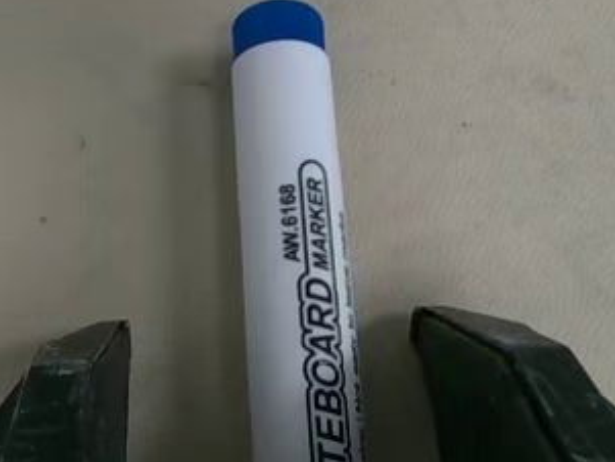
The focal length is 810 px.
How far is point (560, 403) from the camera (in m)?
0.073
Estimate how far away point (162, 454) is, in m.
0.108
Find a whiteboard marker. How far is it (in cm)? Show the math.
Location: (291, 352)
Edge pixels: (248, 370), (359, 363)
Size in pixels = sqrt((359 - 248)^2 + (370 - 363)^2) = 111 px
Actual size: about 1.3 cm
Depth = focal length * actual size / size in pixels = 810 * 1.3 / 111 = 9.5 cm
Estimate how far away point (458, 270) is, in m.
0.111
